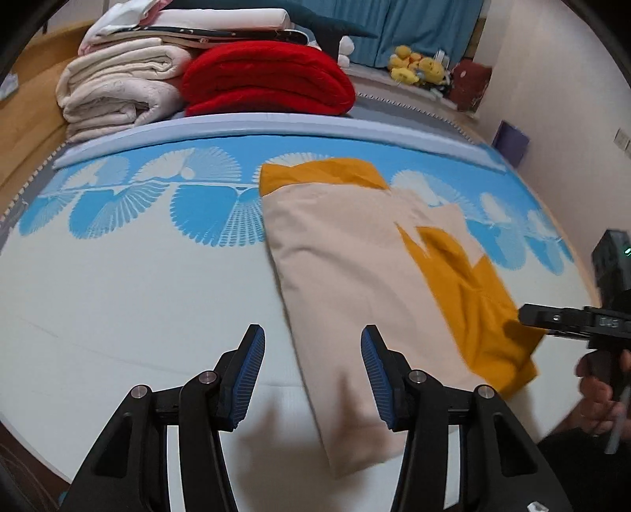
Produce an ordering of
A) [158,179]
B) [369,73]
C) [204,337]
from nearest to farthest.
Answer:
[204,337] < [158,179] < [369,73]

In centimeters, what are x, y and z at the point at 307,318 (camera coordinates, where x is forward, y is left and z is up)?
(23.4, 0.6, -4.9)

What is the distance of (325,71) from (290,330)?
0.722 m

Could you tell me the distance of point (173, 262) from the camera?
0.302 meters

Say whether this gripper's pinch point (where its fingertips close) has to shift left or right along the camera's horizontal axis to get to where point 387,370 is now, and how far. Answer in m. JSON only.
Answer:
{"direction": "right", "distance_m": 0.028}

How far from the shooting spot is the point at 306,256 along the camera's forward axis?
0.850 feet

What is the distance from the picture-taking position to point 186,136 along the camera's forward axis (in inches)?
20.38

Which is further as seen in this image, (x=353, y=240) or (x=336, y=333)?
(x=353, y=240)

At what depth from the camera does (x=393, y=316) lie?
227 mm

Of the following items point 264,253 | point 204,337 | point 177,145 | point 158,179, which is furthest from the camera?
point 177,145

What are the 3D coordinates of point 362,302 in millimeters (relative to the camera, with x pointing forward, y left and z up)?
(233, -47, -33)

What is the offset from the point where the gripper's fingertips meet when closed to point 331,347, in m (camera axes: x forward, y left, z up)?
(0.081, -0.016, -0.037)

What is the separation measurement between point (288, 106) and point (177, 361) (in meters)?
0.753

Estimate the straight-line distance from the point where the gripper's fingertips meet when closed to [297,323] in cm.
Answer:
11.4

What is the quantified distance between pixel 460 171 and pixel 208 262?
31.20 inches

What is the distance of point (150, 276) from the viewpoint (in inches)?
11.12

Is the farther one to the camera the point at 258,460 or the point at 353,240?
the point at 353,240

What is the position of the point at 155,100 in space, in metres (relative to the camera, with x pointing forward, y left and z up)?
(0.483, 0.477, 0.503)

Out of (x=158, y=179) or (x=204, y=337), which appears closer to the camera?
(x=204, y=337)

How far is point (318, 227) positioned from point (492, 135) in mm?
1474

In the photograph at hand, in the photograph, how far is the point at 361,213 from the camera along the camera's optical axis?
0.287 metres

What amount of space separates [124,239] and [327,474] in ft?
1.417

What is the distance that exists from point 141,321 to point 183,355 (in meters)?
0.077

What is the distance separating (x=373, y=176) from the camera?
0.320 meters

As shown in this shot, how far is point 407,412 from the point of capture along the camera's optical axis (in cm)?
6.4

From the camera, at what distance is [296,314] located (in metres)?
0.244

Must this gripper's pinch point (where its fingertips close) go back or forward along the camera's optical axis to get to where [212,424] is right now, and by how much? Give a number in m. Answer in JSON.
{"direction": "back", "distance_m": 0.074}
